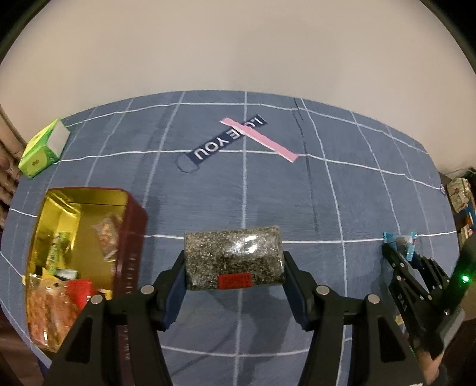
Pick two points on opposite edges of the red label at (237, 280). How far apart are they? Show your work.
True size ≈ 1.8 cm
Edge pixels: (218, 282), (251, 279)
Apparent size = √((251 − 218)² + (282 − 279)²) = 33 px
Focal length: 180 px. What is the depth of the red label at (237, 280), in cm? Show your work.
Distance = focal length × true size / apparent size = 180 × 1.8 / 33 = 9.8 cm
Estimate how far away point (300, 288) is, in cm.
7.6
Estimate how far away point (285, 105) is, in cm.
30.4
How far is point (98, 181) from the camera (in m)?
0.224
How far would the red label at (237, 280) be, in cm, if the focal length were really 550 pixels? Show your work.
Distance = focal length × true size / apparent size = 550 × 1.8 / 33 = 30.0 cm
